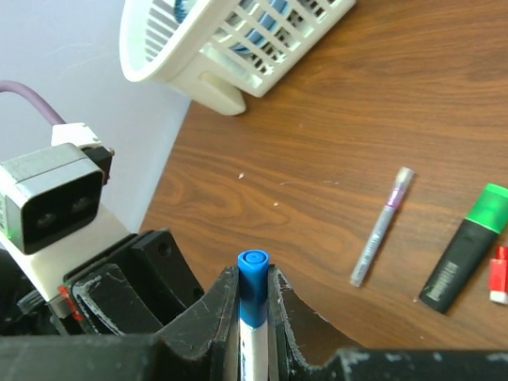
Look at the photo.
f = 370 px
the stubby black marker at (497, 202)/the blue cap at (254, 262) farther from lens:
the stubby black marker
